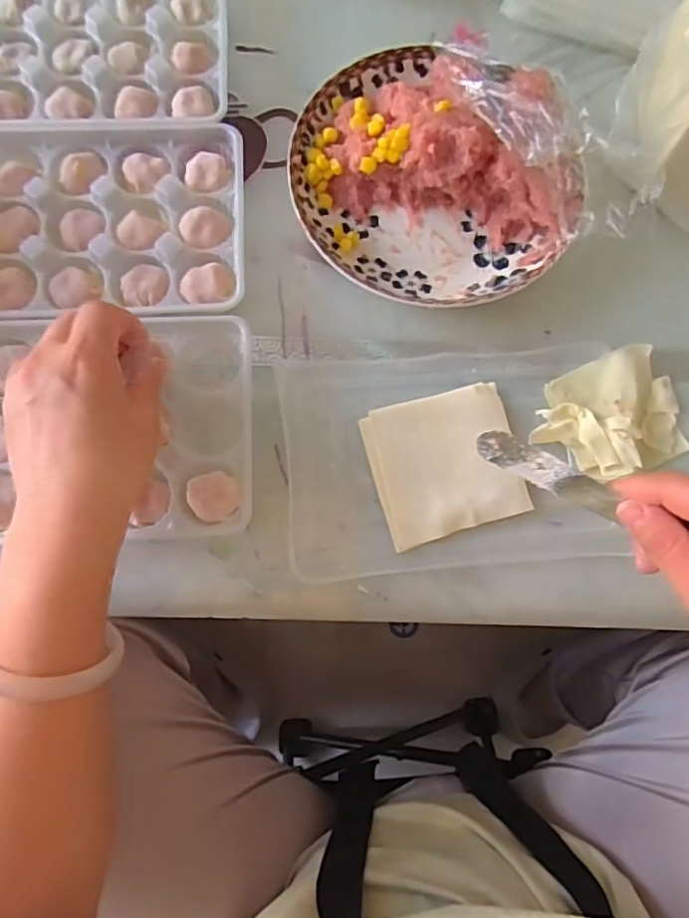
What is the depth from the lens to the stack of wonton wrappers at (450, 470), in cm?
35.7
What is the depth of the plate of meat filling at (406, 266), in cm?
37.2
